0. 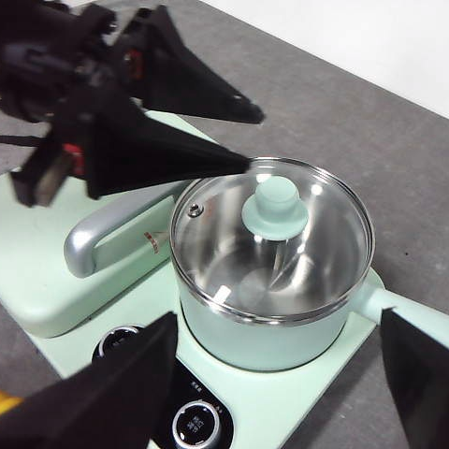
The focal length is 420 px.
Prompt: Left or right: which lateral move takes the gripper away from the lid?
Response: left

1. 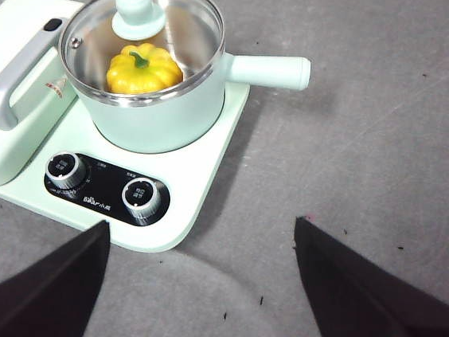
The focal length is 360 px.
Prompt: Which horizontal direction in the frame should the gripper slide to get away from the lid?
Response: right

